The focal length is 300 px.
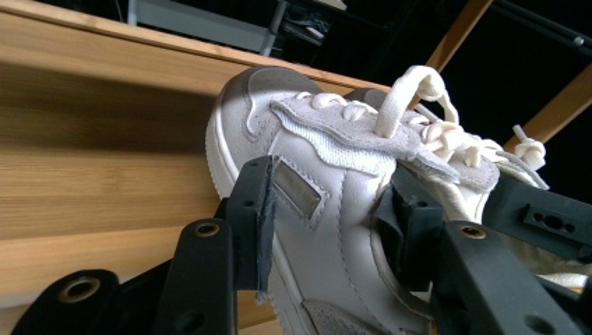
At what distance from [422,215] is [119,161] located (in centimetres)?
14.8

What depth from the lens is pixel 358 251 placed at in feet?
0.277

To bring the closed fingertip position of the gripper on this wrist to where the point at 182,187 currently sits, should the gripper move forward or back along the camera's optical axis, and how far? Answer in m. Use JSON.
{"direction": "forward", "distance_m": 0.046}

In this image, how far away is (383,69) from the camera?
1.503 meters

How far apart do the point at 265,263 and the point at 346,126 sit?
5.2 centimetres

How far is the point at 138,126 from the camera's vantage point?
179 mm

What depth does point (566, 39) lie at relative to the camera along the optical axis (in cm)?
90.7

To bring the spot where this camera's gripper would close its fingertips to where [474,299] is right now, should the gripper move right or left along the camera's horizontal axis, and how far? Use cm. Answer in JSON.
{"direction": "right", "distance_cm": 2.2}

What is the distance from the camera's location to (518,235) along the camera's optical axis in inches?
4.55

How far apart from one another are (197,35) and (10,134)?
181.7cm

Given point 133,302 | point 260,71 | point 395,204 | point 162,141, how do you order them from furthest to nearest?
point 162,141, point 260,71, point 395,204, point 133,302

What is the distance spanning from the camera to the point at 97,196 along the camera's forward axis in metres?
0.136

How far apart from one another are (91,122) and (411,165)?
0.548 feet

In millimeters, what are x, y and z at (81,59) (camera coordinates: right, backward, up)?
(-144, -202, 73)

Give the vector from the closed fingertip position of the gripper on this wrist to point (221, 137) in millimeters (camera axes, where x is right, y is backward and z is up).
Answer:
(-45, -30, 22)

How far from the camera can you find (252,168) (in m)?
0.095

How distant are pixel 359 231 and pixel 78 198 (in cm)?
12.2

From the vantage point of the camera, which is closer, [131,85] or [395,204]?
[395,204]

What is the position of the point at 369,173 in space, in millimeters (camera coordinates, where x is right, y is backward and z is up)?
(22, -92, -2)

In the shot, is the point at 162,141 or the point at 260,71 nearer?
the point at 260,71

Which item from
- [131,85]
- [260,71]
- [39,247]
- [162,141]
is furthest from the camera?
[131,85]

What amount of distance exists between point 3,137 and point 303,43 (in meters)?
2.066

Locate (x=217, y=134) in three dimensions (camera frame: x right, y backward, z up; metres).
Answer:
(-0.038, -0.146, 0.016)

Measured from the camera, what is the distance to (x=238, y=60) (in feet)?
0.966

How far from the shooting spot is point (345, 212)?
0.088m

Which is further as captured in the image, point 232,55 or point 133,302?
point 232,55

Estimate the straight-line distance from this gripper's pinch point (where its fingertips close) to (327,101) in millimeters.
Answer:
36
